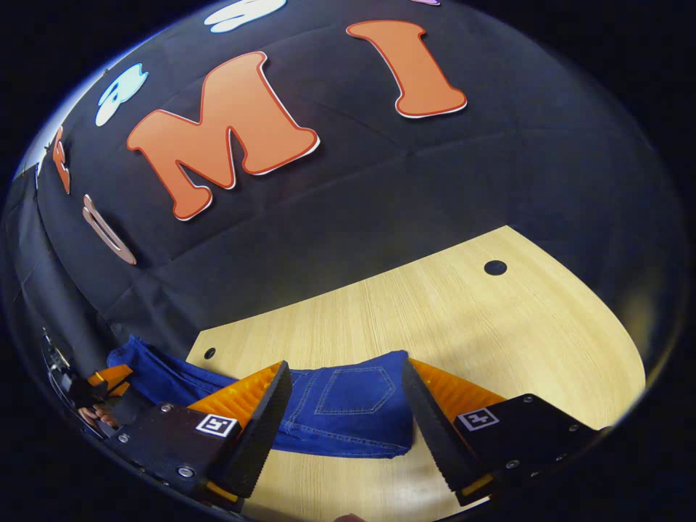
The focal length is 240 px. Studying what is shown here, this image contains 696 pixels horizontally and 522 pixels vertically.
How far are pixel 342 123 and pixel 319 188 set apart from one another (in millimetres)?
145

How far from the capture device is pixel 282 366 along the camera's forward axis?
0.14 metres

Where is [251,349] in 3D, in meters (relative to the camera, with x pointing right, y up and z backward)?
(-0.242, -0.253, -0.509)

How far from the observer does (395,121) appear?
0.34 meters

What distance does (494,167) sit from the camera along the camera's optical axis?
395mm

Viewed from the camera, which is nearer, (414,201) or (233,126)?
(233,126)

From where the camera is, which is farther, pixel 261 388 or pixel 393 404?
pixel 393 404

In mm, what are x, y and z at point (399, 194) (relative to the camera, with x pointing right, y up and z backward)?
(102, 148, -434)

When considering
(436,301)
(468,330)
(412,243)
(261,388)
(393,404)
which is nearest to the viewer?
(261,388)

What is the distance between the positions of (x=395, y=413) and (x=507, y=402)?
24.4 centimetres

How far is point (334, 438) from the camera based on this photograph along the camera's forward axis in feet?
0.76

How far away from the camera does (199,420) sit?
5.7 centimetres

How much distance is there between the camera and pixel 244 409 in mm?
81

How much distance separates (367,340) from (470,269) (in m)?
0.28

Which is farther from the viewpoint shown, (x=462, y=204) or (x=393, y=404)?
(x=462, y=204)

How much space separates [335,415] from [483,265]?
1.446ft

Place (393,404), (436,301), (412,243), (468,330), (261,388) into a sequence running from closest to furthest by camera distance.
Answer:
(261,388)
(393,404)
(468,330)
(436,301)
(412,243)

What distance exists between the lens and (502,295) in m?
0.37

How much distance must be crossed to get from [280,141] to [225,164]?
0.12 metres

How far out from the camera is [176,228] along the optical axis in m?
0.43

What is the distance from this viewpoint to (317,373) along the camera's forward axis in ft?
1.19

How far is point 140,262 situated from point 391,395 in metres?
0.73

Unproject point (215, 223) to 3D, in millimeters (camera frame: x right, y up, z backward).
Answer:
(-282, 93, -434)
